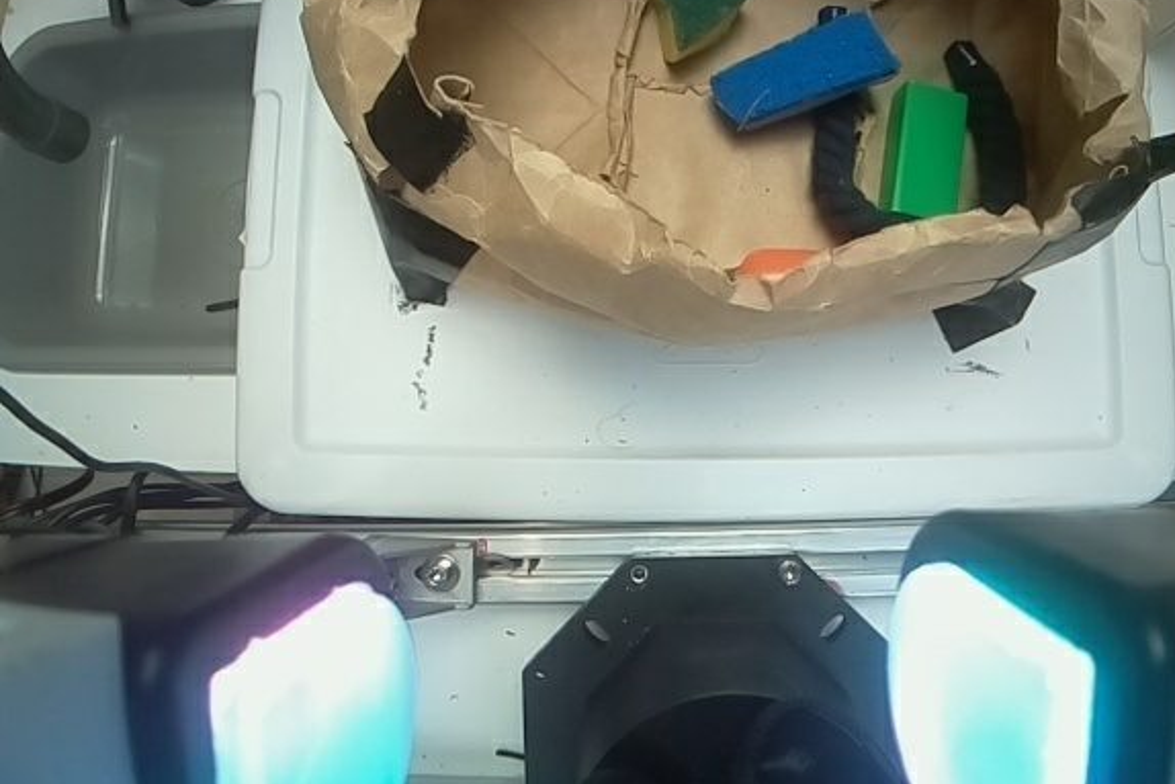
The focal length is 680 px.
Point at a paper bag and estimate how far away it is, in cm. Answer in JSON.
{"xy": [502, 93], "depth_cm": 29.5}
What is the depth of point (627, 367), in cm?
28.5
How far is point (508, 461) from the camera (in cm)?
28.4
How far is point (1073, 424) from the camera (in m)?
0.273
